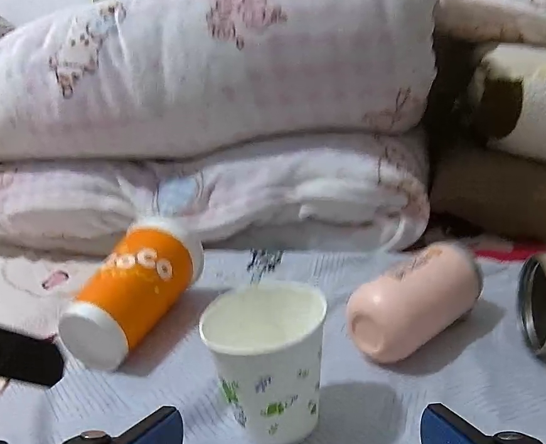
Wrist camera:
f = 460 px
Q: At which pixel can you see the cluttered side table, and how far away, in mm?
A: No cluttered side table visible
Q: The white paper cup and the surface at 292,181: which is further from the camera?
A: The surface at 292,181
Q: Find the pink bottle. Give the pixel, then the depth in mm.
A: 410,308, 302 millimetres
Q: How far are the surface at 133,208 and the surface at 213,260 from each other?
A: 126 millimetres
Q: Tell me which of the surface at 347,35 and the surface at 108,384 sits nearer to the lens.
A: The surface at 108,384
